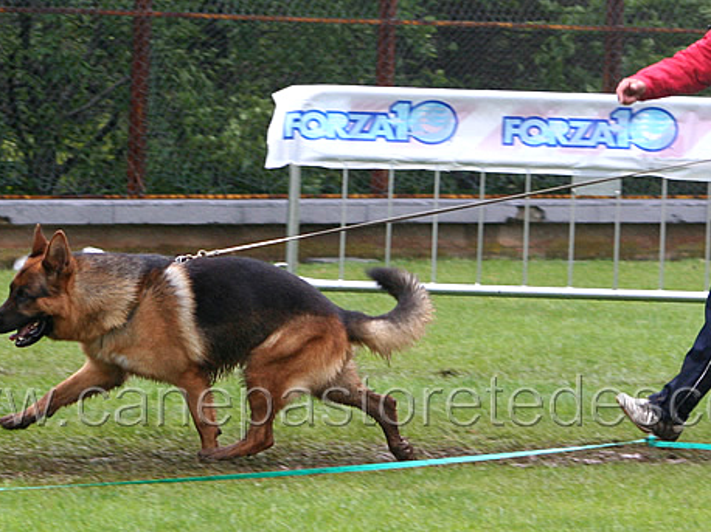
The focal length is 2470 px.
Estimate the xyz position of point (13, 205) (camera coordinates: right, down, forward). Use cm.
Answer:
(-250, -44, 1809)

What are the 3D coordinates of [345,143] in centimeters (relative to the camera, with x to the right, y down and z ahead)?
(-6, -71, 1441)

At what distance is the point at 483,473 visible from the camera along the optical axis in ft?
30.0

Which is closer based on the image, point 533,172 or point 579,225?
point 533,172

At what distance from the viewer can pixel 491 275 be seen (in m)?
17.8

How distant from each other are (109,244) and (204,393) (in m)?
9.12

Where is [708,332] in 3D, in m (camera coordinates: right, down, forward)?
(1.40, 0.27, 9.82)

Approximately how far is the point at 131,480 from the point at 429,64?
10.9 m

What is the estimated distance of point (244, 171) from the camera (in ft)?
62.7

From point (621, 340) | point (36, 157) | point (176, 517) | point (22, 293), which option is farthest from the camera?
point (36, 157)

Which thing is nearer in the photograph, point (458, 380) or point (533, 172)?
point (458, 380)

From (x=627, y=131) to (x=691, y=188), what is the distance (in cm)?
530

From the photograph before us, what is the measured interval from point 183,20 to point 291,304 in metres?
9.38

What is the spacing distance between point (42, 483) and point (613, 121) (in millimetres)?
6600

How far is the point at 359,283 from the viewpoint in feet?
48.6

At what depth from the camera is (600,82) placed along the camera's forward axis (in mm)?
20062

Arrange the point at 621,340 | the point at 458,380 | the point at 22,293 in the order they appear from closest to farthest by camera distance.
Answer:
the point at 22,293 < the point at 458,380 < the point at 621,340

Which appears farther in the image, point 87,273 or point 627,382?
point 627,382

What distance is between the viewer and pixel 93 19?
18185mm

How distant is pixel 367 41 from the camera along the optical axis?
19.2 meters

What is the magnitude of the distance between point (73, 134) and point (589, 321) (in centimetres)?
475

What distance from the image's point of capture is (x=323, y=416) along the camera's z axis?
11.0 metres

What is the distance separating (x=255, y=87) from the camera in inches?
748
